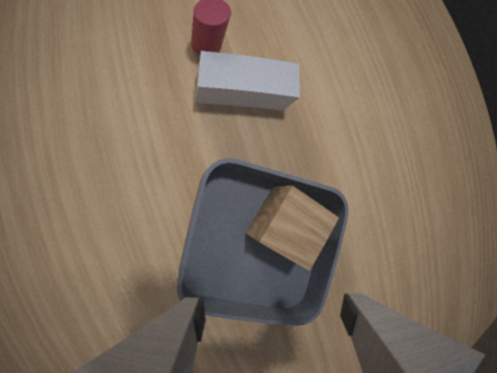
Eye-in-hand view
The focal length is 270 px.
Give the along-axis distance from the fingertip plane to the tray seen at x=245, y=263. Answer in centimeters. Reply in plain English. The forward offset of the tray seen at x=245, y=263 from the gripper's fingertips along the approach axis is 8.9cm.
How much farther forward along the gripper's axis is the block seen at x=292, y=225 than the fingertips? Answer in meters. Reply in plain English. Along where the gripper points, the separation between its tips and the block seen at x=292, y=225 is 0.063m.
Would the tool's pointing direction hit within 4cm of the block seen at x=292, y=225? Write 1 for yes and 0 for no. 1
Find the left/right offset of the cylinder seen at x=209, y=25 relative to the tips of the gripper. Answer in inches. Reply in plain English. Measured left/right from the fingertips, the cylinder seen at x=209, y=25 sits 1.5in to the left.
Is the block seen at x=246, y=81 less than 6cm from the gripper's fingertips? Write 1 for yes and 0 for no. 0
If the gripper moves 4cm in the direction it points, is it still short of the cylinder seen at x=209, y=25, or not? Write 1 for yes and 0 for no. 1
